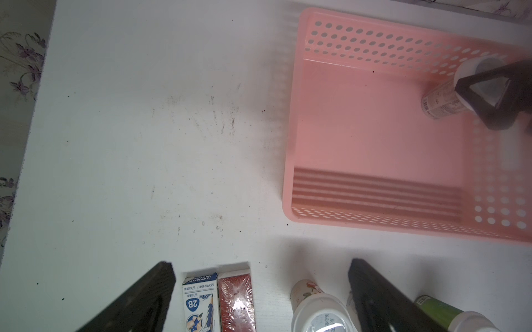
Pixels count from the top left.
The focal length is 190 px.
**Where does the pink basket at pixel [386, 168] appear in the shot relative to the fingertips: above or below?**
above

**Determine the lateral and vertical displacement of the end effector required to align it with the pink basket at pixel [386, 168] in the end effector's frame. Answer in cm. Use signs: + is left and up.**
-20.7, -6.0

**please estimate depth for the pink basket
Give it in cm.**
31.1

